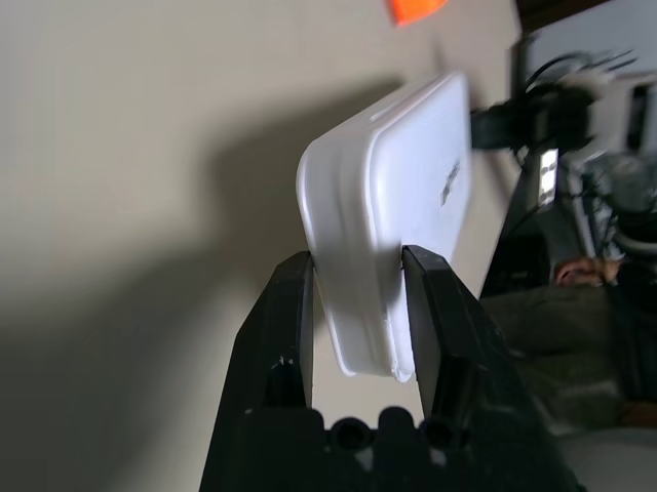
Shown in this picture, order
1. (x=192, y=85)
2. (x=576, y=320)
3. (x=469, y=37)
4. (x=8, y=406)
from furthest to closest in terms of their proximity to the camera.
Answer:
(x=576, y=320) → (x=469, y=37) → (x=192, y=85) → (x=8, y=406)

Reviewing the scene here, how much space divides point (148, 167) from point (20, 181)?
0.033 meters

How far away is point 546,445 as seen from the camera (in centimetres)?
6.1

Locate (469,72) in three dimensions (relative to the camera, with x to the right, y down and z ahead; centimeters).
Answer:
(13.1, -16.7, 37.9)

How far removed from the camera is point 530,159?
12.42 inches

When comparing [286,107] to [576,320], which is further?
[576,320]

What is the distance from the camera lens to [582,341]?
0.756 m

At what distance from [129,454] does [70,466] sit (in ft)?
0.048

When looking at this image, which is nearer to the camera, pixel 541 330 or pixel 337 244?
pixel 337 244

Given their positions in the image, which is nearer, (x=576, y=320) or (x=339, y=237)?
(x=339, y=237)

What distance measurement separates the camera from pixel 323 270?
0.417ft

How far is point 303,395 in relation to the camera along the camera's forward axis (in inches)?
3.35

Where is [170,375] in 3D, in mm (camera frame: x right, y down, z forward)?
(-47, 38, 120)

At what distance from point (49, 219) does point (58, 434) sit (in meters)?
0.052

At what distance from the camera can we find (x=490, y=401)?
0.228 ft

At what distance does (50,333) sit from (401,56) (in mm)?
249

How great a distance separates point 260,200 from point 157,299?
2.14 inches

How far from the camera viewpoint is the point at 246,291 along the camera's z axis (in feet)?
0.480

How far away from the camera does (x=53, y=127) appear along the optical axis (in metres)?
0.100

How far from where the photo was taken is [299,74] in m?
0.177

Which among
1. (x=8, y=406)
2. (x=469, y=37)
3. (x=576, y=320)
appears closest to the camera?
(x=8, y=406)

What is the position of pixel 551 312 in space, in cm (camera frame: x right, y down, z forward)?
(45.2, 12.8, 82.2)

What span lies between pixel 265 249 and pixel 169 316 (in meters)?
0.045
